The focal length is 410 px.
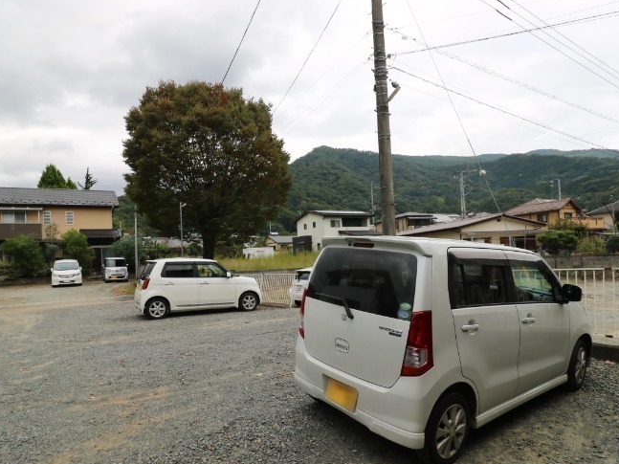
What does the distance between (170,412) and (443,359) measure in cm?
257

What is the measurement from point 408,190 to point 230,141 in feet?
122

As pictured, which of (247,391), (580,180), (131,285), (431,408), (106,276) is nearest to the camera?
(431,408)

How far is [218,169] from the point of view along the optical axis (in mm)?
19960

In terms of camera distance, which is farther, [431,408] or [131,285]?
[131,285]

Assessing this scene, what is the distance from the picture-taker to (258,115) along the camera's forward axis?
2152 centimetres

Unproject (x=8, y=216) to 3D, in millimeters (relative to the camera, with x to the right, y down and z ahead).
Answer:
(-22842, -1160, 30182)

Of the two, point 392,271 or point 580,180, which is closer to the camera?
point 392,271

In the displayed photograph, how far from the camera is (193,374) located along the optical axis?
4955mm

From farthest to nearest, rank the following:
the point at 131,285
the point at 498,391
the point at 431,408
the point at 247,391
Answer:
1. the point at 131,285
2. the point at 247,391
3. the point at 498,391
4. the point at 431,408

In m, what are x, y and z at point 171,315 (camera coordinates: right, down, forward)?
(-3.58, 2.16, 10.43)

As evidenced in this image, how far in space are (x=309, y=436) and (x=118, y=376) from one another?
116 inches

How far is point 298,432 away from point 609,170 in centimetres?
6786

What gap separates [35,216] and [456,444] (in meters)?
35.9

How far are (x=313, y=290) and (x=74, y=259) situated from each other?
26.9m

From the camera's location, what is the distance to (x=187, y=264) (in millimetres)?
10317

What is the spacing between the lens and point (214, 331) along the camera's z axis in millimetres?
7904

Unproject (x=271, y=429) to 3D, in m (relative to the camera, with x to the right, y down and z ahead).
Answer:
(-0.32, 1.66, 3.37)

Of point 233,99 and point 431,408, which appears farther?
point 233,99

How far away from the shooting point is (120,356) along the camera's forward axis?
6.02 meters

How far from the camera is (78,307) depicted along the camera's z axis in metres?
13.5

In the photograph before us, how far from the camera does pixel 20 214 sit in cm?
3046

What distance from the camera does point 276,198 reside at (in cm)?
2187
